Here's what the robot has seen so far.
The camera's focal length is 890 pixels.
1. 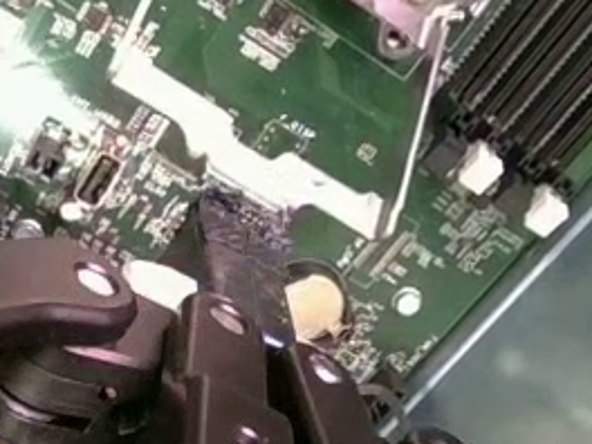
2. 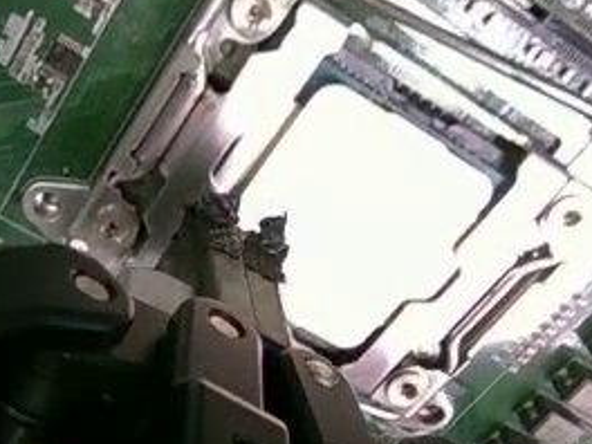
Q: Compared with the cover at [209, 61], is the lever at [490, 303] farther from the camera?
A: yes
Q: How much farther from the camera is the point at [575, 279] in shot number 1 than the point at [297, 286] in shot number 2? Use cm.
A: 5.4 centimeters
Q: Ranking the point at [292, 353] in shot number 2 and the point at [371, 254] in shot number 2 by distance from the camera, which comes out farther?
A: the point at [371, 254] in shot number 2
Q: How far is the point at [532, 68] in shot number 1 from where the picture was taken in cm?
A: 21.8 centimeters
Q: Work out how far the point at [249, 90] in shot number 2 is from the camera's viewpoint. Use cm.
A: 15.3 centimeters
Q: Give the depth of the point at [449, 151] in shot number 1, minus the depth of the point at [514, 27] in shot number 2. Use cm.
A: 4.8 centimeters
